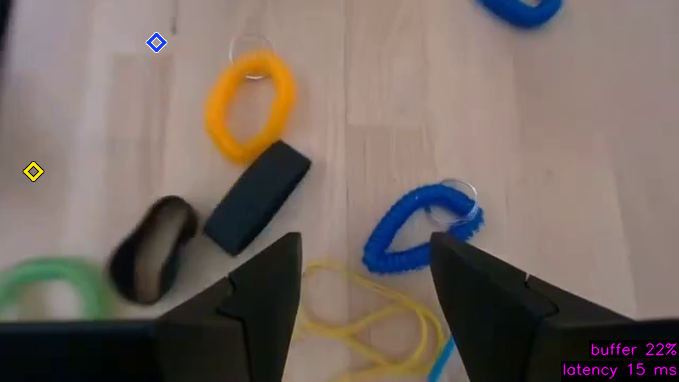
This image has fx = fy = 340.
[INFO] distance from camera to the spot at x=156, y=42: 19.1 centimeters
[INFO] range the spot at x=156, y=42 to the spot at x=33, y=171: 9.3 centimeters
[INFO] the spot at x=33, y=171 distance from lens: 17.7 centimeters
